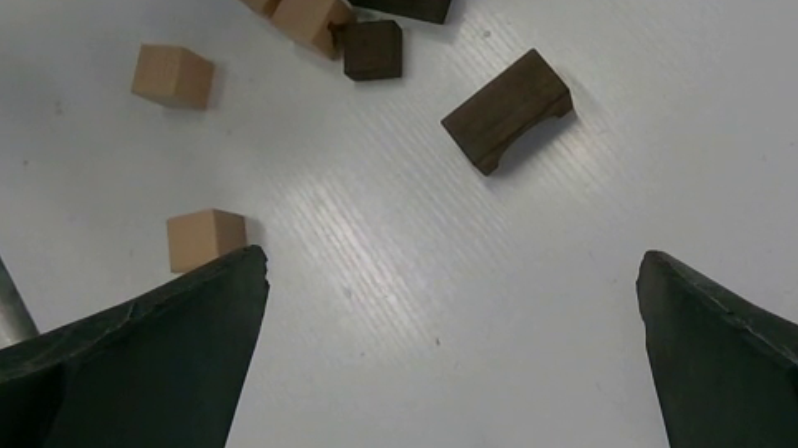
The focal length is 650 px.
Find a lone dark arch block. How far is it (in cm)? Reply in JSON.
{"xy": [505, 109], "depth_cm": 31.8}
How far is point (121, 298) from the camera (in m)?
0.381
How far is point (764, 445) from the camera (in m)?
0.084
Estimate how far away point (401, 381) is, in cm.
33.5
